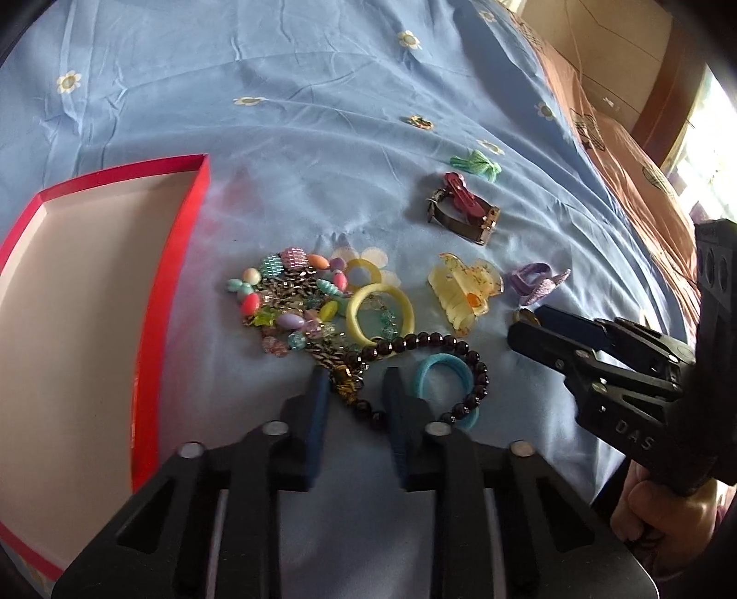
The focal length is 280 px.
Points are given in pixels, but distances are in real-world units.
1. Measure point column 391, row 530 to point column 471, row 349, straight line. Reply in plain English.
About 100 millimetres, straight-line.
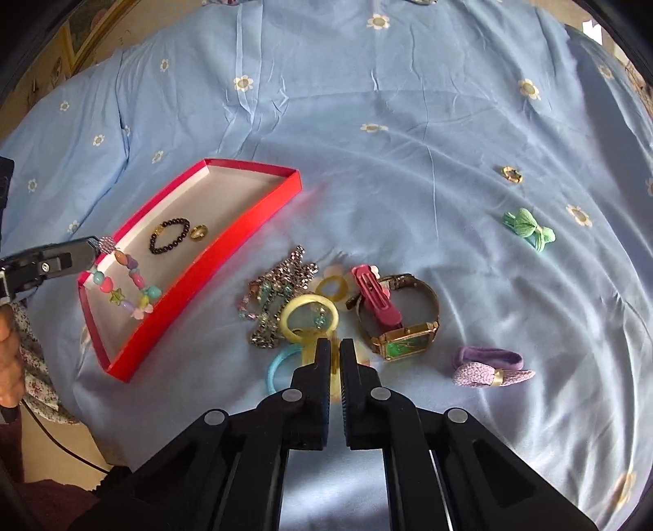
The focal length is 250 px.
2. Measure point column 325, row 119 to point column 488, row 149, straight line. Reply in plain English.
About 287 millimetres, straight-line.
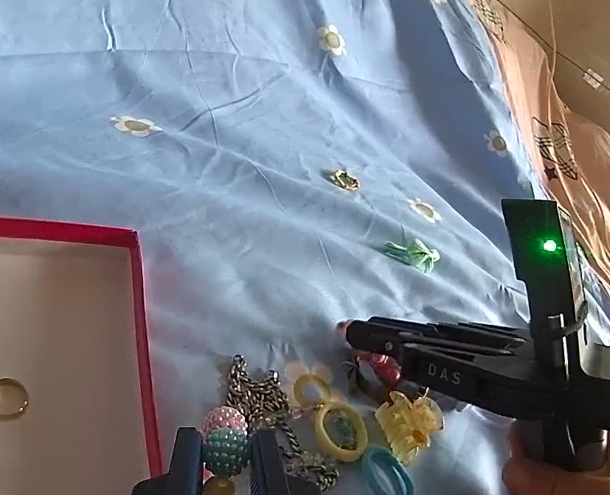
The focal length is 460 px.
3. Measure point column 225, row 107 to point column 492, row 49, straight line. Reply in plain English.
About 583 millimetres, straight-line.
